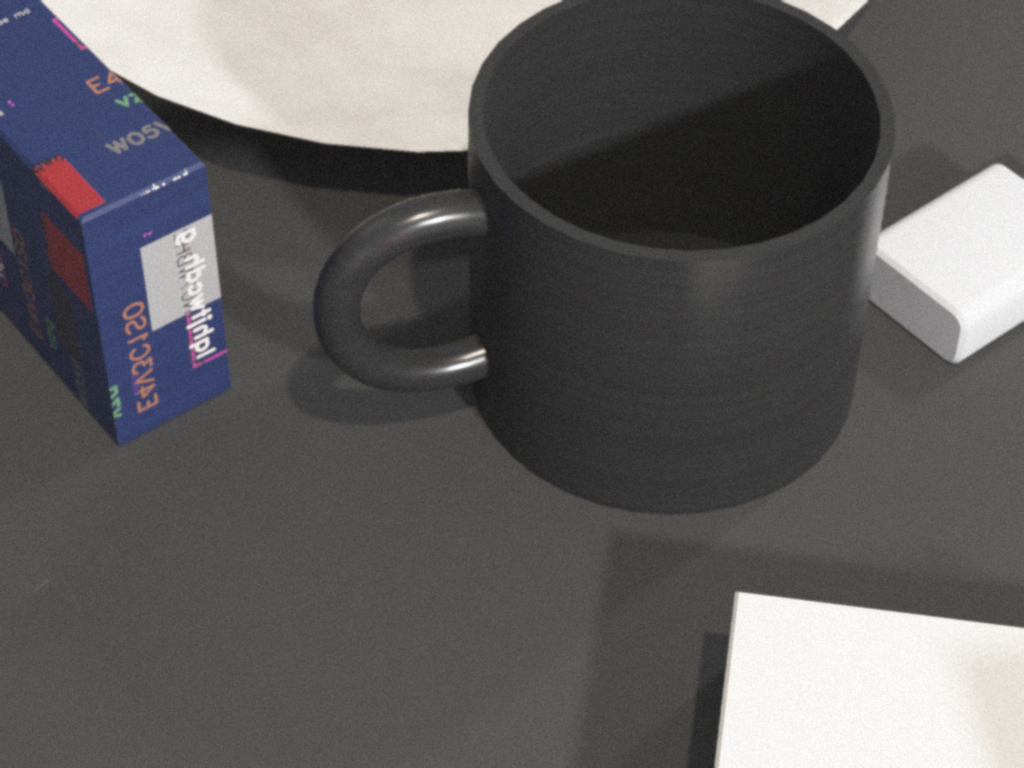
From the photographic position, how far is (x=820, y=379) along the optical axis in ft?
1.681

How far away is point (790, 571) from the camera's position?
51.5 centimetres

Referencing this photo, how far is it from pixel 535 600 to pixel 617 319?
0.215 feet

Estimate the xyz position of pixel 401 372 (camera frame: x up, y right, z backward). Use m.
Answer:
(0.002, -0.024, -0.520)

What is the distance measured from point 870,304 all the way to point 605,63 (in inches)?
3.47

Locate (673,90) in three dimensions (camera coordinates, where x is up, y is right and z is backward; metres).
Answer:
(0.066, 0.037, -0.548)

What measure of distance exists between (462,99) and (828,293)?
0.475 ft

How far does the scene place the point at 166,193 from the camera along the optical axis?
49.7cm

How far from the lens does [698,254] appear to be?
47.1cm

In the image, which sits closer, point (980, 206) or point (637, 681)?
point (637, 681)

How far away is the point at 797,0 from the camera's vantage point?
0.620 m

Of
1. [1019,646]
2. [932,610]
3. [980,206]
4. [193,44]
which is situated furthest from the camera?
[193,44]

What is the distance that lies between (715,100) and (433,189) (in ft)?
0.271

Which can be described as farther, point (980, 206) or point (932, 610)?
point (980, 206)

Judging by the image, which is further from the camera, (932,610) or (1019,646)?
(932,610)

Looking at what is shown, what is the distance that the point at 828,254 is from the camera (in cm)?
48.2

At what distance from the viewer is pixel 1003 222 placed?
565mm

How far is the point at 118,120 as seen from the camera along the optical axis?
0.507 m

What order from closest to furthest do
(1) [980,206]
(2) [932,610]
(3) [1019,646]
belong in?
(3) [1019,646], (2) [932,610], (1) [980,206]

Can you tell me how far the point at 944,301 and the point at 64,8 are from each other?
0.760 ft

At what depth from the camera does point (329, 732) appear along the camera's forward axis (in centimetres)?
48.6

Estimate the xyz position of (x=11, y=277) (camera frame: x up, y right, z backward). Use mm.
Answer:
(24, -113, -546)

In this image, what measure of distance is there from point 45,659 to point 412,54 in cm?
20.3
